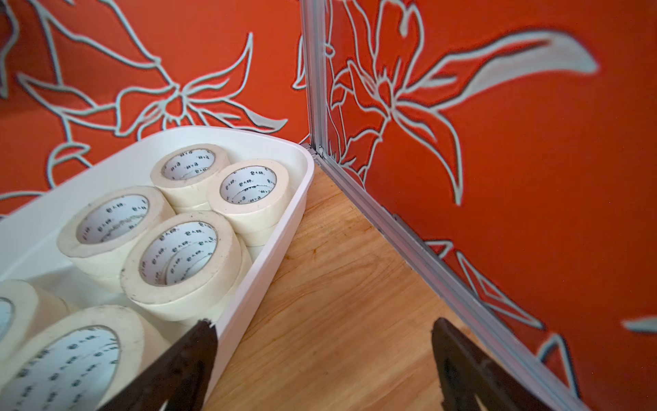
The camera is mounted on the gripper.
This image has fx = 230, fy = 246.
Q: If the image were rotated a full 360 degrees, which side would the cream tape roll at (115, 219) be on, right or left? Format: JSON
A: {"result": "left"}
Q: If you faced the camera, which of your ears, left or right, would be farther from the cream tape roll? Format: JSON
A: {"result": "left"}
